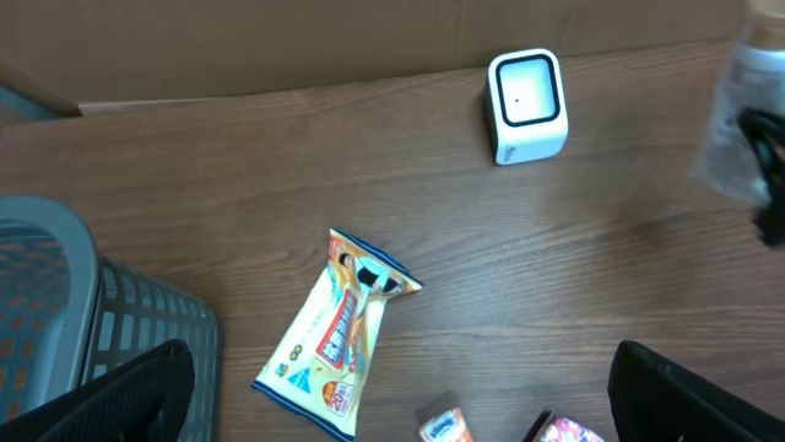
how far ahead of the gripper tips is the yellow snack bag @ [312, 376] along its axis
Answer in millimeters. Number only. 265
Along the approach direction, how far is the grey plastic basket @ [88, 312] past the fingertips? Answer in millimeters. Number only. 127
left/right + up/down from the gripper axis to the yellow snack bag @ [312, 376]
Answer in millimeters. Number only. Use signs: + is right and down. (-95, 293)
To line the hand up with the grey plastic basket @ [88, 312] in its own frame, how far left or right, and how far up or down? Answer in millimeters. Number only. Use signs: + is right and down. (-192, 88)
